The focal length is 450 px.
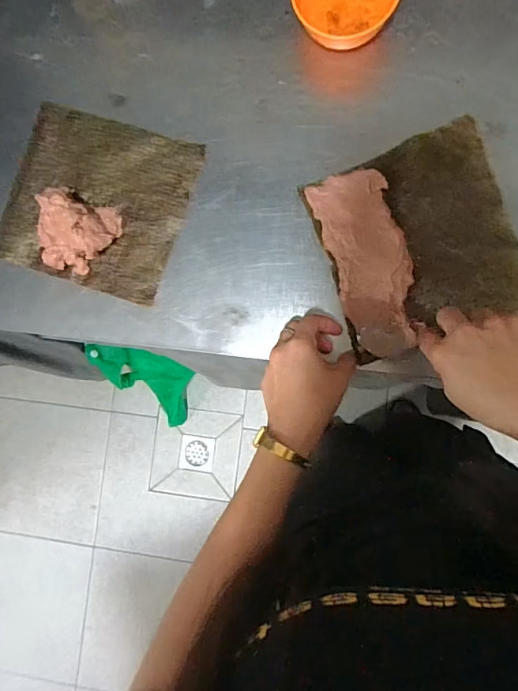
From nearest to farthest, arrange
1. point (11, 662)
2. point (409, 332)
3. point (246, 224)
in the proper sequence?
point (409, 332) → point (246, 224) → point (11, 662)

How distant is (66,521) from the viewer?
1354 millimetres

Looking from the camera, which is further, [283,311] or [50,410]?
[50,410]

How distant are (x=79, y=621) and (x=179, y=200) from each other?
52.25 inches

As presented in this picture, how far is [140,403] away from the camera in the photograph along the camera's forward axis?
1326 millimetres

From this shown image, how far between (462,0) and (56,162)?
47.1 cm

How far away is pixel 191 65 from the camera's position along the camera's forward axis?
0.51 meters

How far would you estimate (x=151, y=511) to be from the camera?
1.32 meters

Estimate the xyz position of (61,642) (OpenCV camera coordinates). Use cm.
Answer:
(-56.8, 85.8, 130.4)

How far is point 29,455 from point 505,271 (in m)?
1.40

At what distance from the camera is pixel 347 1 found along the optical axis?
46.6 centimetres

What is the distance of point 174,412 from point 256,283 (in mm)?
891

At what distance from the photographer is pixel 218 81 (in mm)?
500

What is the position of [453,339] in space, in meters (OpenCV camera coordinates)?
(0.143, -0.005, 0.328)

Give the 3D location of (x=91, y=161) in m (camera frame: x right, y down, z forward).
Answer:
(-0.186, -0.204, 0.507)

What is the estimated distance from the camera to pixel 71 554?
1353mm

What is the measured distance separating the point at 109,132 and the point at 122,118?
0.069 ft

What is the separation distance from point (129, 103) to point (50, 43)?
0.395 ft

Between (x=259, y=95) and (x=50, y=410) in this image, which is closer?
(x=259, y=95)

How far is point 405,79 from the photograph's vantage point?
48.3cm

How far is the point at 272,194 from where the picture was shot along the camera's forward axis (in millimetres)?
483

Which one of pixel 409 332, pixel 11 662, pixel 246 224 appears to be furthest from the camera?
pixel 11 662

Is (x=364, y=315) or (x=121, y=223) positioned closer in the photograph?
(x=364, y=315)
